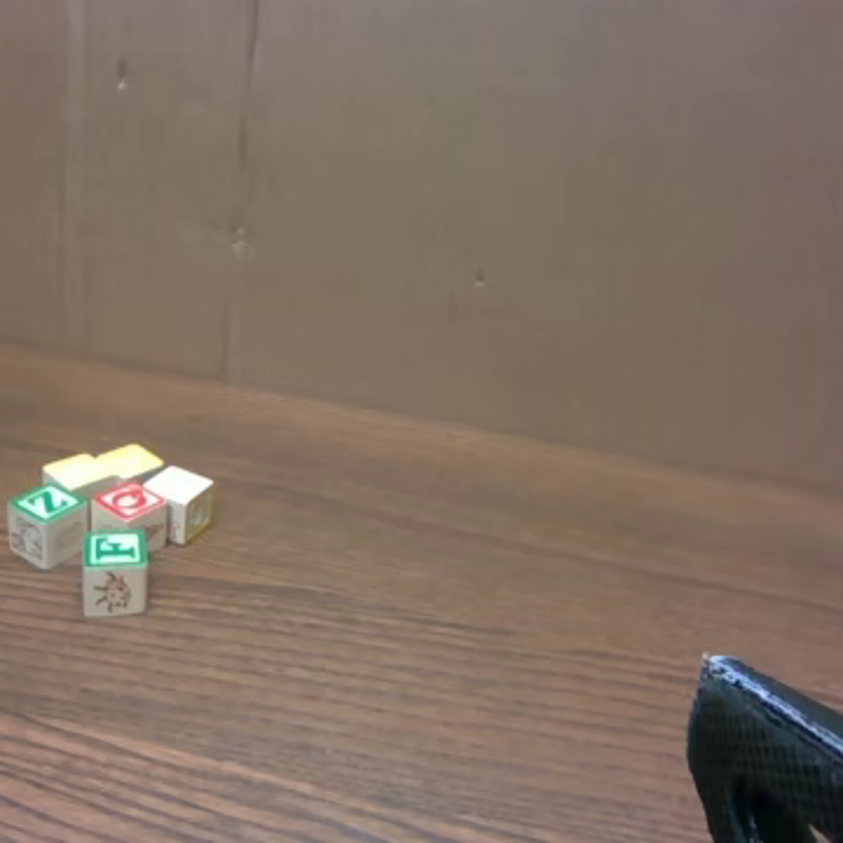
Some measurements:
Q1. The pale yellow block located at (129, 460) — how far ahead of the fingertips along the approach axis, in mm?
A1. 338 mm forward.

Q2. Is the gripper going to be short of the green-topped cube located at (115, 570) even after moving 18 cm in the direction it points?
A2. Yes

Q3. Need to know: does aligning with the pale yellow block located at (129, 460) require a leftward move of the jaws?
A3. Yes

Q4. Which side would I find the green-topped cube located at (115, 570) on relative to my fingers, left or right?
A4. Left, I think.

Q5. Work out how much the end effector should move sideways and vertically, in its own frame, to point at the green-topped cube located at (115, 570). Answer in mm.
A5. Aligning the claw with the green-topped cube located at (115, 570) in the gripper's frame takes 101 mm left and 150 mm down.

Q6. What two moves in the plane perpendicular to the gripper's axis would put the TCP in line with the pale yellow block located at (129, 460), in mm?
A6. It's 117 mm left and 144 mm down in the gripper's frame.

